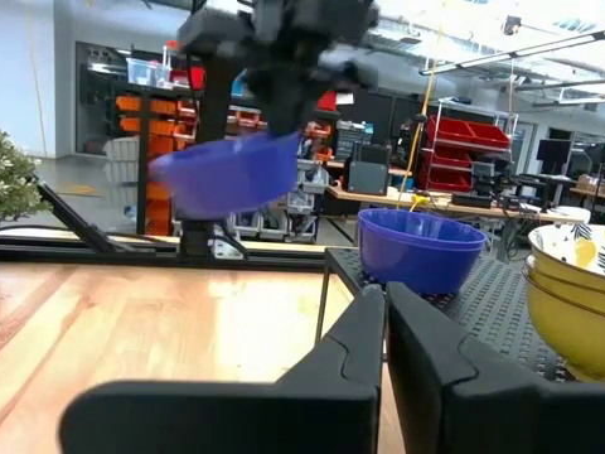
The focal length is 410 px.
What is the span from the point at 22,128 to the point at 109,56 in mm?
1222

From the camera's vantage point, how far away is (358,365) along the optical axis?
62 millimetres

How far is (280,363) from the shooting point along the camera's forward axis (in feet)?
1.486

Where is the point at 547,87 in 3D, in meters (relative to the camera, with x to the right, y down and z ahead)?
(2.876, -1.637, 4.525)

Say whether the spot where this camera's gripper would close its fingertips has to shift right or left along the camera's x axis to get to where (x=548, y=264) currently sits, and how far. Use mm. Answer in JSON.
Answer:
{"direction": "right", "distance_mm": 116}

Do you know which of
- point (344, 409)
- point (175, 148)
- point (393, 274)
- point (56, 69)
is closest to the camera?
point (344, 409)

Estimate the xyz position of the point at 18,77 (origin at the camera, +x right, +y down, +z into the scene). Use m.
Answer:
(-3.028, -1.601, 4.645)

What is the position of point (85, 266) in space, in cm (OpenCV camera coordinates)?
(-34.7, 6.4, 68.7)

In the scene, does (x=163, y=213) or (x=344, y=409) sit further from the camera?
(x=163, y=213)

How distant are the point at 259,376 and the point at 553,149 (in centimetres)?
445.5

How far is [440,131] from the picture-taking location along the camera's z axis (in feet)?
12.093

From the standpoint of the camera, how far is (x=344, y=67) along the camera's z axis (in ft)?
1.276

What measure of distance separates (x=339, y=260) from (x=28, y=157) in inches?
18.45

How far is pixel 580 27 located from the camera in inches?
158.50

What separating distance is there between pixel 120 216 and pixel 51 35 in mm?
2842

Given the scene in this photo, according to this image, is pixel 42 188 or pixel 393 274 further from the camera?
pixel 42 188

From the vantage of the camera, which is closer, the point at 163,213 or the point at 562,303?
the point at 562,303

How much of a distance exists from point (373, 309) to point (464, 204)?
112.27 inches

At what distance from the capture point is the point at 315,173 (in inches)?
99.51

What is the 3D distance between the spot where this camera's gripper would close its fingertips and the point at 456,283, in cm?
26.4

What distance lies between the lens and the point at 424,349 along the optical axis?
0.220 ft

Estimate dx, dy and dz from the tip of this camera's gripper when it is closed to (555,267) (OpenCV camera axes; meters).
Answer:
(0.117, 0.003, 0.103)

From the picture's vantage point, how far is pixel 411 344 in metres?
0.074

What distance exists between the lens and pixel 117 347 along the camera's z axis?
46.2cm

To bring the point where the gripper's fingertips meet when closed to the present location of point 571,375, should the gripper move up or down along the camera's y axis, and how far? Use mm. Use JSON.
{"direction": "down", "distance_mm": 69}

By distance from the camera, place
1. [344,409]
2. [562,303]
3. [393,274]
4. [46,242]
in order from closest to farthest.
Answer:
[344,409] → [562,303] → [393,274] → [46,242]

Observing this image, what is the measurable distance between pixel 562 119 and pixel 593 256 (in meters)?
5.415
